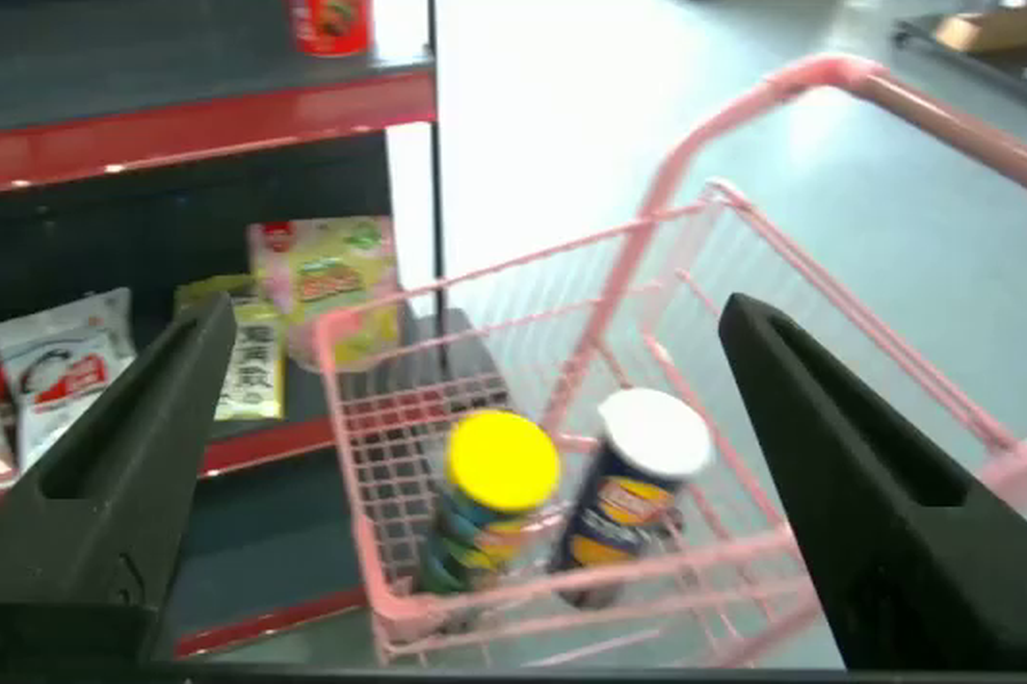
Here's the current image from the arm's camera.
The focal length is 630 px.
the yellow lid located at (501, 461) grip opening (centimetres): 7.0
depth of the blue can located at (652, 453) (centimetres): 40.0
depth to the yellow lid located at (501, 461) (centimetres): 38.7
